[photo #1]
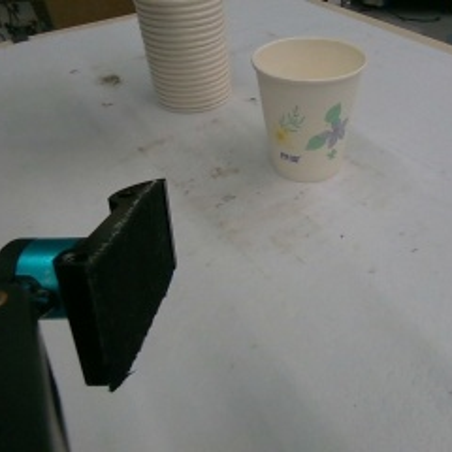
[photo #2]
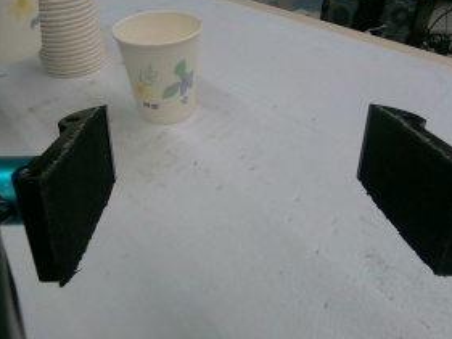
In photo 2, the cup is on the left.
